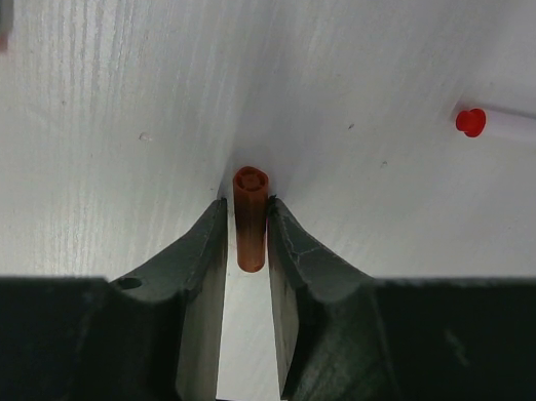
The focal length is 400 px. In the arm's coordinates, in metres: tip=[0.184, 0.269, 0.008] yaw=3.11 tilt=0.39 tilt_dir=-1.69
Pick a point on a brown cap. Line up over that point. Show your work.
Brown cap: at (251, 186)
Spot straight below the gripper: (246, 203)
Offset right in the image ≈ 0.002 m
Offset up in the image ≈ 0.011 m
Image right, in the arm's axes = (cos(yaw), sin(yaw)) = (cos(3.11), sin(3.11)) = (-1.000, 0.032)
Image up, in the arm's axes = (-sin(yaw), cos(yaw)) = (-0.032, -1.000)
Move = offset right × image right + offset up × image up = 0.002 × (-1.000, 0.032) + 0.011 × (-0.032, -1.000) = (-0.002, -0.011) m
Goal = tip + move = (0.184, 0.269) + (-0.002, -0.011) = (0.182, 0.258) m
Length of the move = √((-0.002)² + (-0.011)²) = 0.011 m
Lined up already (within 0.02 m)? 0.011 < 0.02, so yes
